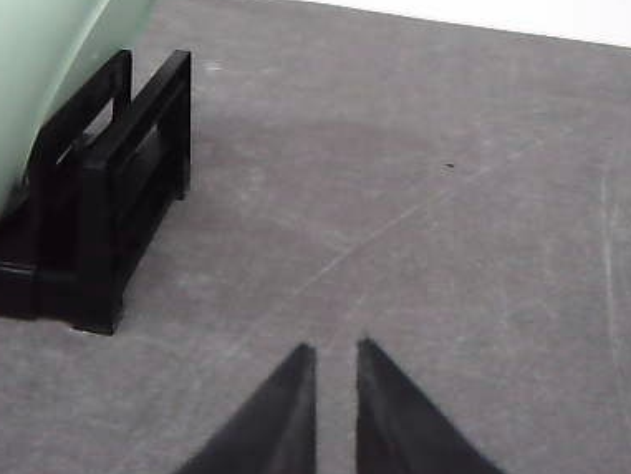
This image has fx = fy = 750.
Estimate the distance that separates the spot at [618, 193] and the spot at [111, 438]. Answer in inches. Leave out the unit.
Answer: 13.0
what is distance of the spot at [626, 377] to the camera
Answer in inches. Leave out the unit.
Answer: 12.6
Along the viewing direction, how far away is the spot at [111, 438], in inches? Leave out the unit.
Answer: 10.5
